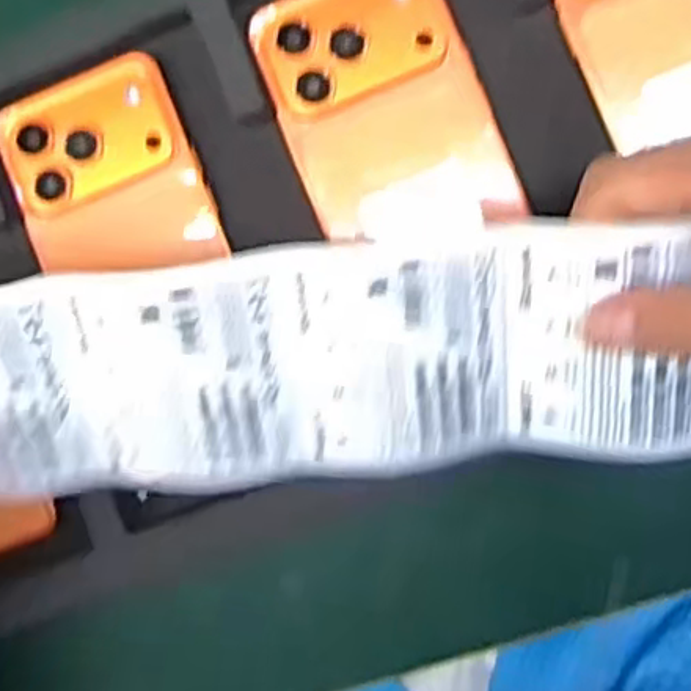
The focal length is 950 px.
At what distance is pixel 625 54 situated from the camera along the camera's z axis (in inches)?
13.53

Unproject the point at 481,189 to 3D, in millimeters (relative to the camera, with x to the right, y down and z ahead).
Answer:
(52, -59, 355)

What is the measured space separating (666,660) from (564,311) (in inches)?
9.55

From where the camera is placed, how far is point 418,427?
32.2cm

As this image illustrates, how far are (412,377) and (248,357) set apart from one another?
2.11 inches

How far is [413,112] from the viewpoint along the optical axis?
0.357m

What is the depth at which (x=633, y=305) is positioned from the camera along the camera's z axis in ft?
0.930

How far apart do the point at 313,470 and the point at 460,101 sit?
14.8 cm

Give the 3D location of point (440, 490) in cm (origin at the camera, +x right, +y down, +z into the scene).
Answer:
(3.9, 5.8, 39.6)

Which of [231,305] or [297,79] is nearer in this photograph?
[231,305]

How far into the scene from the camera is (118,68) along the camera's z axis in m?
0.369

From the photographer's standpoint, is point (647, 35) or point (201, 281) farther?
point (647, 35)

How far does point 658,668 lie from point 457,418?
0.721 feet

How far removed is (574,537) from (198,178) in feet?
0.687

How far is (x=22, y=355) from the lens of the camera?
0.996 ft

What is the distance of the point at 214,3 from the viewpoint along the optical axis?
0.349 meters

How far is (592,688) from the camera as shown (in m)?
0.470

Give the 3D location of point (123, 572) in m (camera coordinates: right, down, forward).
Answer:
(-0.093, 0.093, 0.407)

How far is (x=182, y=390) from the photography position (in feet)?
1.016

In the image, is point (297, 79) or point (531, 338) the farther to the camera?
point (297, 79)

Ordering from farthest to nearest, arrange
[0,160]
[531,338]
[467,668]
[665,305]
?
[467,668], [0,160], [531,338], [665,305]

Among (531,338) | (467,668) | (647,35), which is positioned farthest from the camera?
(467,668)

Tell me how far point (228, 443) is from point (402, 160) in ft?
0.412
